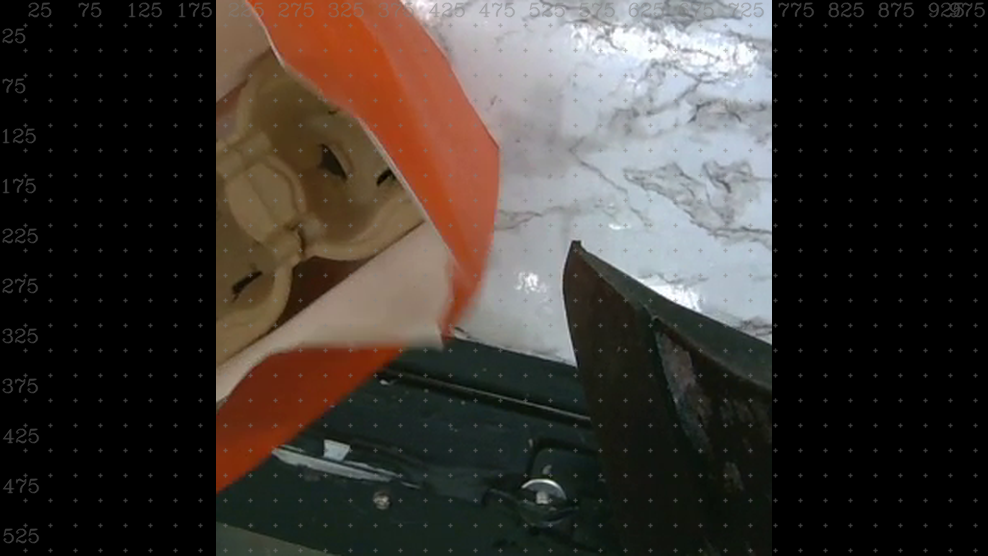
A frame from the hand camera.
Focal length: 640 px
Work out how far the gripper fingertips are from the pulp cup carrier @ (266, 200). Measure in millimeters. About 173mm
